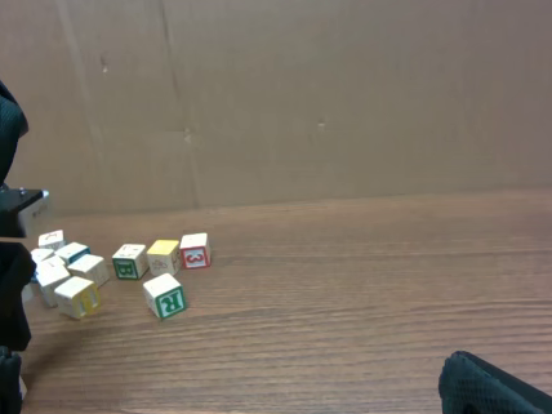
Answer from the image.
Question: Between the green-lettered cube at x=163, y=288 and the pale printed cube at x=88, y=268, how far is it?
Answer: about 0.109 m

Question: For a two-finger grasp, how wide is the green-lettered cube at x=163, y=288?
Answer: about 0.036 m

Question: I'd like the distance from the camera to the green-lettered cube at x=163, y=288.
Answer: about 0.408 m

